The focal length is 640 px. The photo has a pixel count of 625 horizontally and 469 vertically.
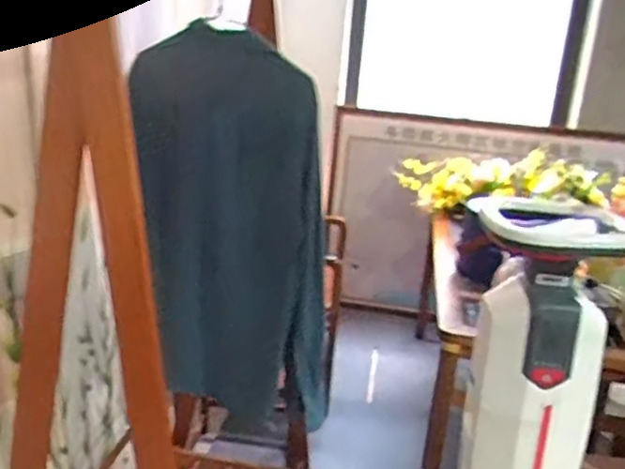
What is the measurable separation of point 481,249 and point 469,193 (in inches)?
21.98

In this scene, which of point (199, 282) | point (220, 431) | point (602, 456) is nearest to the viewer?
point (199, 282)

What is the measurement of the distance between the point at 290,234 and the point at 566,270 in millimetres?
498

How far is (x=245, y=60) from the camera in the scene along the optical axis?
1.093 metres

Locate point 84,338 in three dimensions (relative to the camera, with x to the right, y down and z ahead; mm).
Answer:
(-486, 222, 1358)

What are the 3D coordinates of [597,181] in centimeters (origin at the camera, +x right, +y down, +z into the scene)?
(117.6, -21.9, 262.4)

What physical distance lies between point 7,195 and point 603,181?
2283mm

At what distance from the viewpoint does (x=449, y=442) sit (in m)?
1.517

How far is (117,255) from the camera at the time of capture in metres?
0.727

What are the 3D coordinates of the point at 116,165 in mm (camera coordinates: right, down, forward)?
(-212, -75, 688)

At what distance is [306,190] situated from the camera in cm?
112.8

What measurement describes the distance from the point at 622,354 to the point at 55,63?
146.8cm

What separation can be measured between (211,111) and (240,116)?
2.84 inches

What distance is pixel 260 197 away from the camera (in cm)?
119.5

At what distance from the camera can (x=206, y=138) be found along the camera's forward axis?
121.4 centimetres

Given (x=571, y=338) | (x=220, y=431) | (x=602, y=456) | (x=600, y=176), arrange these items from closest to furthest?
(x=571, y=338)
(x=602, y=456)
(x=220, y=431)
(x=600, y=176)

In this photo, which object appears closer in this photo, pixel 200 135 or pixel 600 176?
pixel 200 135

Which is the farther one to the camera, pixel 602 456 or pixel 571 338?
pixel 602 456

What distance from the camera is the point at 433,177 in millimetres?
2826

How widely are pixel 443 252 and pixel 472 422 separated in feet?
3.519

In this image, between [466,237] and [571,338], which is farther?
[466,237]

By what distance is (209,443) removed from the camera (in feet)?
7.584

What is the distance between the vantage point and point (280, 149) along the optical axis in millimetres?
1121
